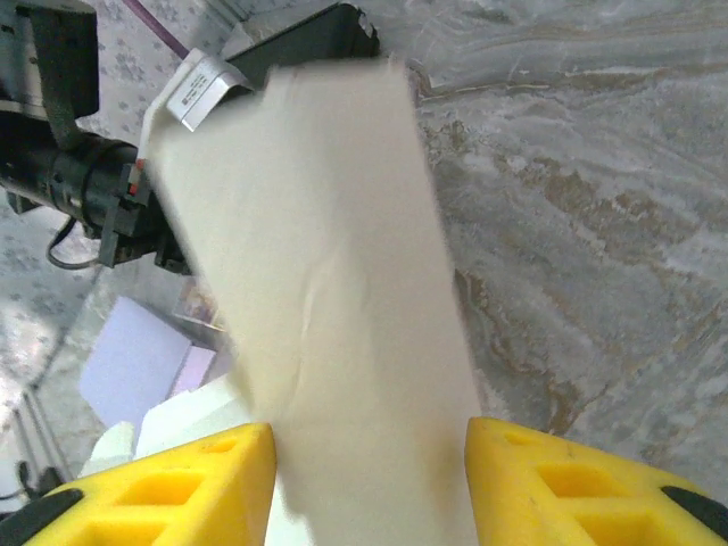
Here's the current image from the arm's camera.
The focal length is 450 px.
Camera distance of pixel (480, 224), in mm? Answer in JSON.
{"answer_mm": 343}
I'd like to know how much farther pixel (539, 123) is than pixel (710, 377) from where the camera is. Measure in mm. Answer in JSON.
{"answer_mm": 114}
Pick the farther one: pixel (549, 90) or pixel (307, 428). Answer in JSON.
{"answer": "pixel (549, 90)"}
